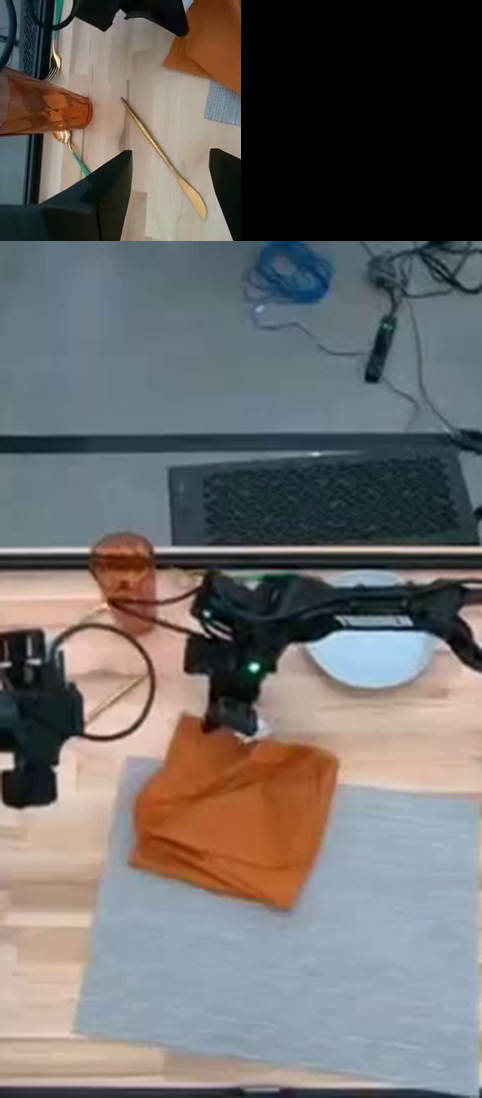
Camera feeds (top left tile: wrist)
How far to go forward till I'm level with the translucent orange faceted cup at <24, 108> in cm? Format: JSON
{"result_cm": 15.1}

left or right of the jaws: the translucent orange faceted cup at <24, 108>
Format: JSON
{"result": "left"}

